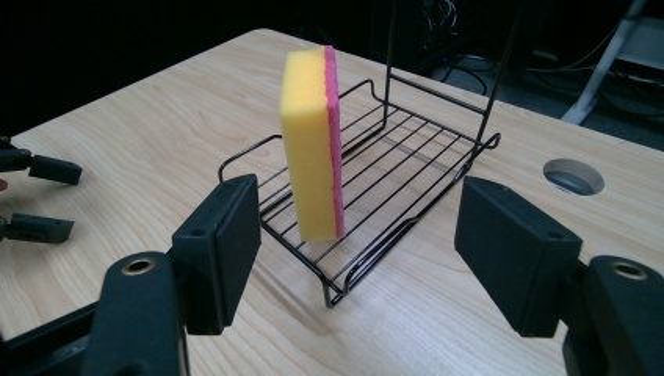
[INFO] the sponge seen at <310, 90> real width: 2.9cm.
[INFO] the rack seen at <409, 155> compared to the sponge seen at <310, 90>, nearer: The sponge.
